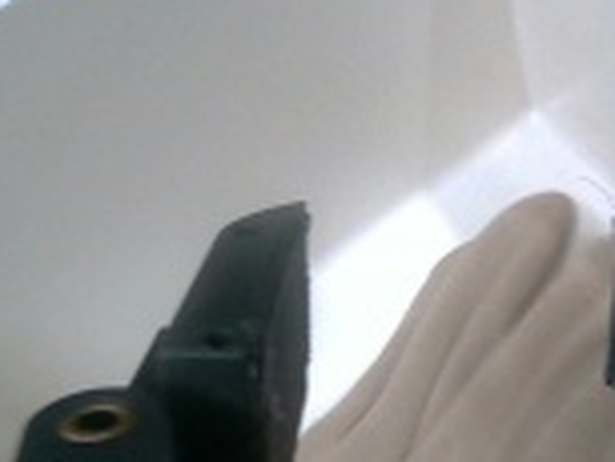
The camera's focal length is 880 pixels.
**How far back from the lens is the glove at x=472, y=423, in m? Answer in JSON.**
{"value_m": 0.216}

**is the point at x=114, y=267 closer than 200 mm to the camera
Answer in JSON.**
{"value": false}

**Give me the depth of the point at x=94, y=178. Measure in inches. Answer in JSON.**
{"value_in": 8.9}

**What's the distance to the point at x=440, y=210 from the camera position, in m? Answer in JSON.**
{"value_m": 0.291}

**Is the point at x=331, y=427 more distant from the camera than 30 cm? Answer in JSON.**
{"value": false}

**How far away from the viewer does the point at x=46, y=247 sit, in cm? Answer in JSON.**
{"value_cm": 23.1}

